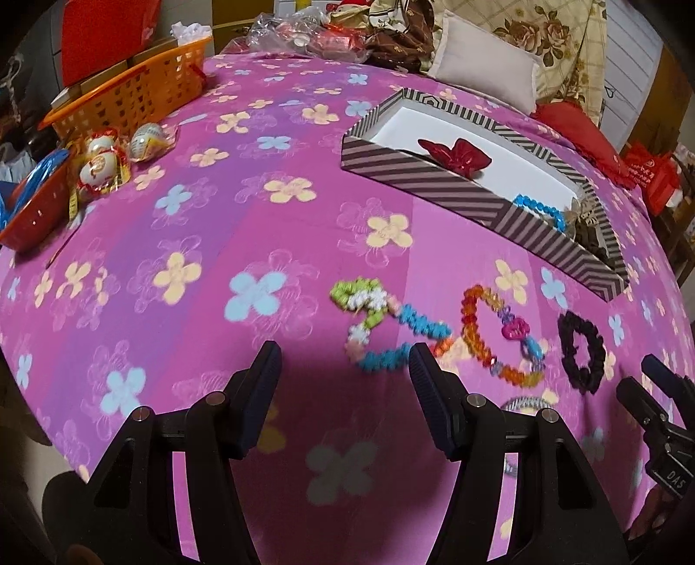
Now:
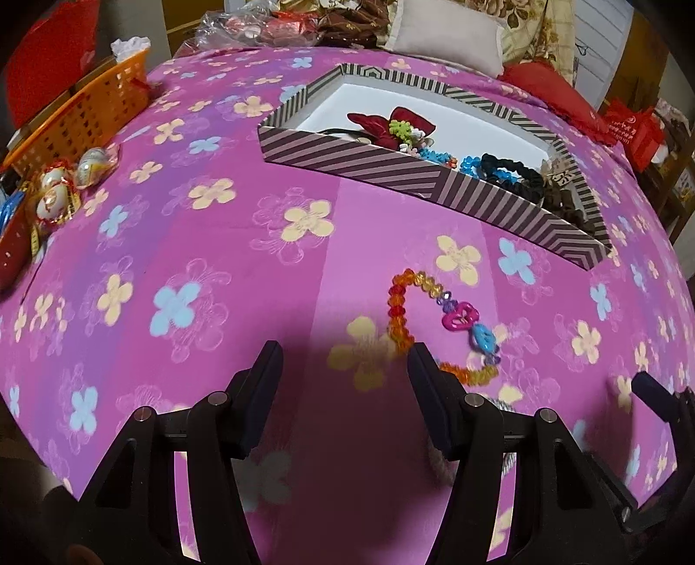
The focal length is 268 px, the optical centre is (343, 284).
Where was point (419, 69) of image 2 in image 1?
[466, 101]
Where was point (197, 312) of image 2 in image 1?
[283, 301]
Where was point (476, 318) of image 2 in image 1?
[527, 331]
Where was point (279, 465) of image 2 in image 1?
[365, 455]
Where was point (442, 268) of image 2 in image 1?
[500, 287]
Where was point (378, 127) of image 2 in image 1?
[445, 156]
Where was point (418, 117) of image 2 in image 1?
[479, 151]
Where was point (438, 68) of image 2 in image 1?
[481, 102]
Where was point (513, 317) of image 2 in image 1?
[551, 334]
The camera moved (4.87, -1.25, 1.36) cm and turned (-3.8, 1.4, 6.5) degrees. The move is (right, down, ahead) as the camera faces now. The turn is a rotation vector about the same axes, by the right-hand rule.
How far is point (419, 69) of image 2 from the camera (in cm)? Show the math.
Match in image 1: (466, 101)
Lens distortion: too large to triangulate
Depth ≈ 38.4 cm
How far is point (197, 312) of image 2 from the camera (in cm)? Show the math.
Match in image 1: (283, 301)
Lens distortion: too large to triangulate
Depth ≈ 14.4 cm
